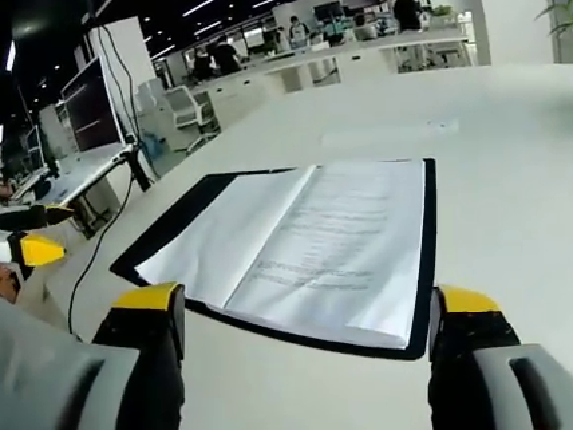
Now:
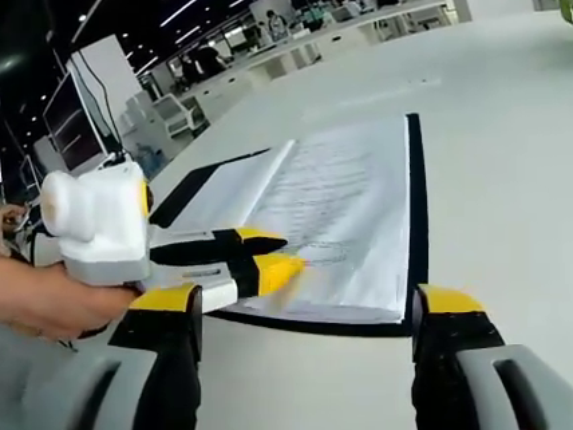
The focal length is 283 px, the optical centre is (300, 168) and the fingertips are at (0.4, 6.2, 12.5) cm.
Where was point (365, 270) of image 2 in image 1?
[379, 300]
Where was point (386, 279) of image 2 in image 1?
[397, 311]
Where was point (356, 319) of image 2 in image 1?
[369, 341]
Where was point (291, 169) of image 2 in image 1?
[312, 194]
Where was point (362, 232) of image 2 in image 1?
[378, 267]
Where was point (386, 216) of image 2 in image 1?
[401, 255]
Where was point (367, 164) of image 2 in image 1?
[387, 204]
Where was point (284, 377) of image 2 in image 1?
[301, 385]
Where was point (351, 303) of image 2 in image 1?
[367, 328]
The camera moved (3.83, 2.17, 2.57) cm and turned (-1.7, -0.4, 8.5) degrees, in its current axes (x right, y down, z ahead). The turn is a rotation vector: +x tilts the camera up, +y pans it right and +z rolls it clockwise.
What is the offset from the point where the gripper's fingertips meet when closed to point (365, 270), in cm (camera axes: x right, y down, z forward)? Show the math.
Same point in image 1: (379, 300)
Lens distortion: too large to triangulate
Depth ≈ 19.1 cm
Right of the camera ≈ 4.7 cm
Down from the camera ≈ 7.4 cm
From the fingertips = (right, down, depth) − fingertips = (4.7, 7.4, 19.1) − (0.4, 6.2, 12.5) = (4.3, 1.2, 6.6) cm
Between the fingers? no
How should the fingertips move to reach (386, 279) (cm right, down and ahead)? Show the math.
Same point in image 1: (397, 311)
Lens distortion: too large to triangulate
Depth ≈ 17.7 cm
Right of the camera ≈ 5.9 cm
Down from the camera ≈ 7.6 cm
From the fingertips = (right, down, depth) − fingertips = (5.9, 7.6, 17.7) − (0.4, 6.2, 12.5) = (5.5, 1.4, 5.2) cm
Between the fingers? no
